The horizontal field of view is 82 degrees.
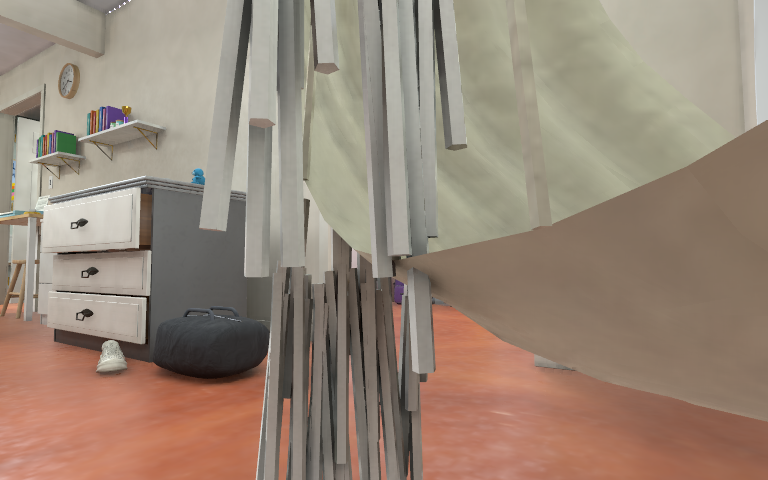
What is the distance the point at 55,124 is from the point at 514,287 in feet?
16.384

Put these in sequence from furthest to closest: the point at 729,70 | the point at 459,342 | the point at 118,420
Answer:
the point at 459,342 > the point at 729,70 > the point at 118,420

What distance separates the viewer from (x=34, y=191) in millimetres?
4940

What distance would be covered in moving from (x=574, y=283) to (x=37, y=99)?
565.3 centimetres

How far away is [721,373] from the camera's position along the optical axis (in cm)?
15.1

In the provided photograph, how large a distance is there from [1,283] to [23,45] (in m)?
2.436

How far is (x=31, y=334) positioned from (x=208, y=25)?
2.154 metres

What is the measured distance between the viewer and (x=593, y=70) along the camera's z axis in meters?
0.468

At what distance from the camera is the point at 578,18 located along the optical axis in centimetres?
47.4

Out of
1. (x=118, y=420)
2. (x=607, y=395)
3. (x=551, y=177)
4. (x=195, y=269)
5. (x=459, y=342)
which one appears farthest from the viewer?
(x=459, y=342)

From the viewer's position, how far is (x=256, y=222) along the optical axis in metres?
0.170

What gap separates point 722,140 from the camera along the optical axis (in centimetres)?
44.4

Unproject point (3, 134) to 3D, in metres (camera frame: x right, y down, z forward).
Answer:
(-4.069, -1.128, 4.758)

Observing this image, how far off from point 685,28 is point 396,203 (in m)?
1.798

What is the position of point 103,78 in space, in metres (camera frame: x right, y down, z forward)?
(-2.257, -1.299, 3.579)

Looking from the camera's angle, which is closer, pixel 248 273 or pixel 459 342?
pixel 248 273

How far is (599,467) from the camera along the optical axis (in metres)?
0.838

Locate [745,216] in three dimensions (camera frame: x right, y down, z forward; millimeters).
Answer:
(84, -5, 104)

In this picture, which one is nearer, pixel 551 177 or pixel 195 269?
pixel 551 177

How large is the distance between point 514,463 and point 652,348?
0.821m

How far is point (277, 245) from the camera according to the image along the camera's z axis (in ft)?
8.048

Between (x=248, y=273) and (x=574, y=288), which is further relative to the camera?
(x=248, y=273)

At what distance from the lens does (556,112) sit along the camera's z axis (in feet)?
1.533
